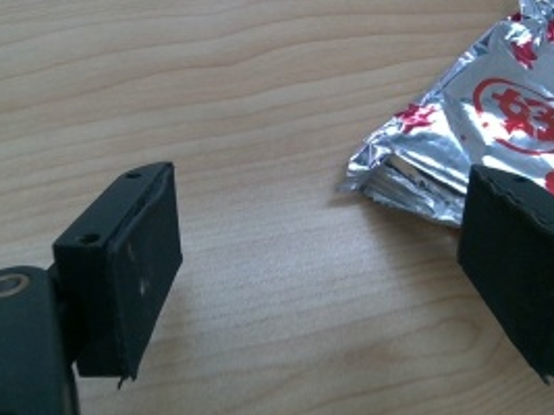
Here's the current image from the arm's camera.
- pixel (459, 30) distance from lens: 19.2 cm
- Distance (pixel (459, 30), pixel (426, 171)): 9.8 cm
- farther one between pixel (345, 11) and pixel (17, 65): pixel (345, 11)
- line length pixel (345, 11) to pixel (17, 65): 12.6 cm
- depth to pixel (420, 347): 12.5 cm
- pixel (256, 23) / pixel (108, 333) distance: 14.0 cm
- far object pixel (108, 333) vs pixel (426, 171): pixel (426, 171)
